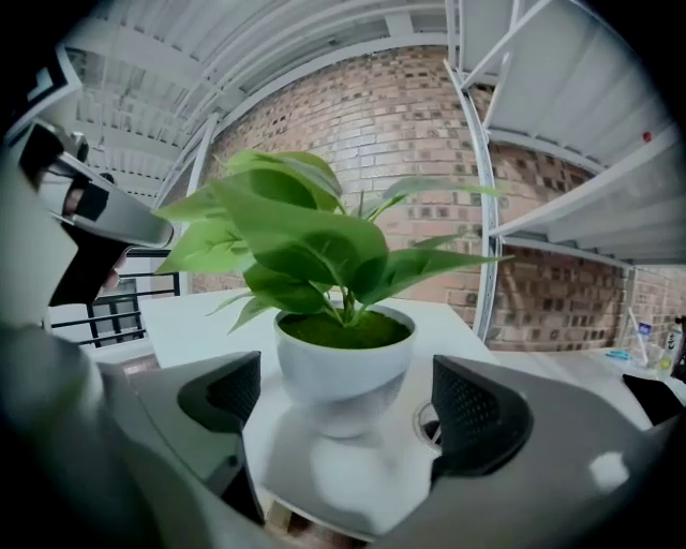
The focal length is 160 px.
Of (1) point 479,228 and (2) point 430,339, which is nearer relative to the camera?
(2) point 430,339

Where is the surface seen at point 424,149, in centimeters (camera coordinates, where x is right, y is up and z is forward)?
(31.0, 48.2, 49.4)

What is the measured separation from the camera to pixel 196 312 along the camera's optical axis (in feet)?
0.995

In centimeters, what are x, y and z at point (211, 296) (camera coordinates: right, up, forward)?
(-43.8, -7.3, 44.4)

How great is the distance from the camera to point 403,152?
0.527 m

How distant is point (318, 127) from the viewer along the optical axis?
671 millimetres

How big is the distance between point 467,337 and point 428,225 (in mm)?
401

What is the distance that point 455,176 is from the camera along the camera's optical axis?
46.2 cm

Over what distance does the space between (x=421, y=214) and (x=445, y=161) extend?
0.238 metres

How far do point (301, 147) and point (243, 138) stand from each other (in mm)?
751

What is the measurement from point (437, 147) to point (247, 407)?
80.2 cm

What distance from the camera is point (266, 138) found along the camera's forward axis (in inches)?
32.74

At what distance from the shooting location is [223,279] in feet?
3.331

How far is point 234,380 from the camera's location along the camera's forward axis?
0.186ft

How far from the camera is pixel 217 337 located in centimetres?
21.4

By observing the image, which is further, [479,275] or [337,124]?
[337,124]

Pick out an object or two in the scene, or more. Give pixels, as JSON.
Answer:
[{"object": "small white pot", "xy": [343, 359]}]

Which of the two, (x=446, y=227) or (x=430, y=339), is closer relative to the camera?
(x=430, y=339)
